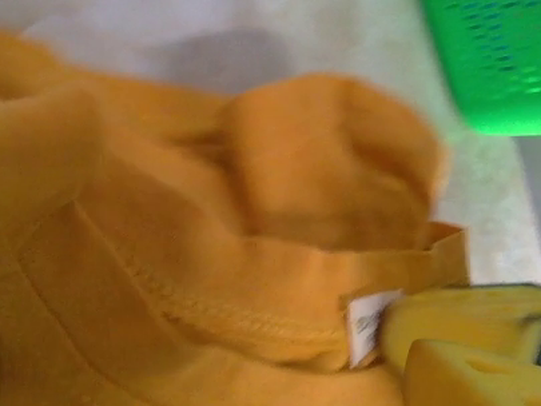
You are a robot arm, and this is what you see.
Checking: how far is the white label at [365, 309] from my camera right now? 14.7 cm
Which side of the fingers is the white label at [365, 309] on, and how far over? 4.7 cm to the right
